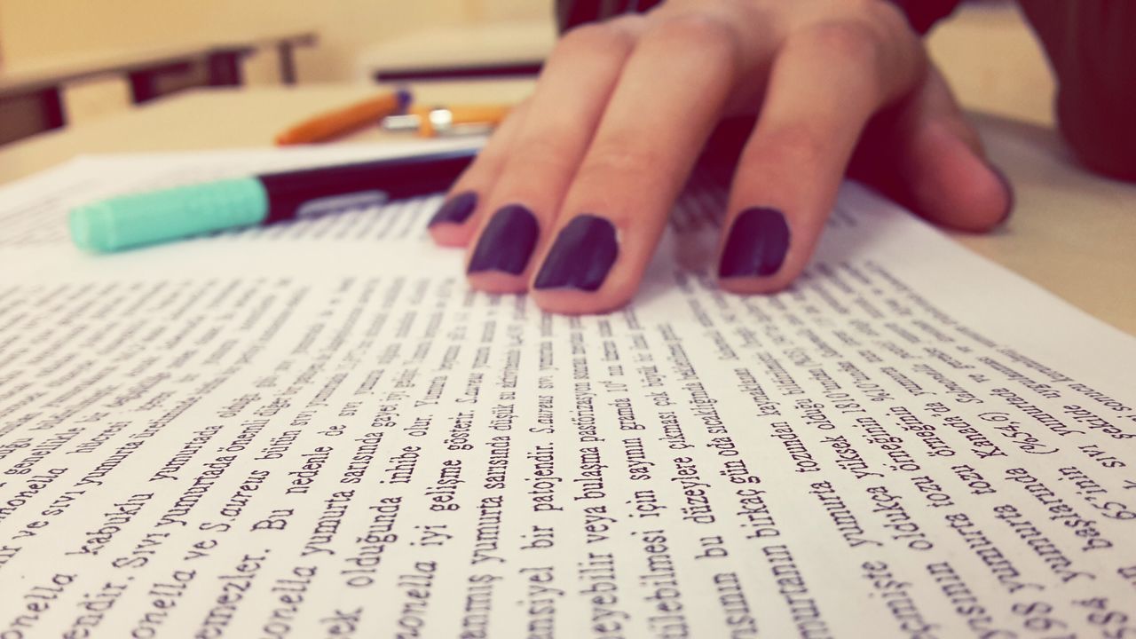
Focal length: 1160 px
[request] How long is the pen cap seen at (169,214) in actual size, in millimeters? Just the number.
[reply] 53
[request] For this photo, is the orange pen seen at (344,120) or the pen cap seen at (169,214) closer to the camera?
[reply] pen cap
[request] How wide must the gripper open to fit around the pen cap seen at (169,214), in millimeters? Just the number.
[reply] 13
[request] In the real world, how wide is the highlighter pen seen at (256,201), in millimeters? Just the number.
[reply] 12
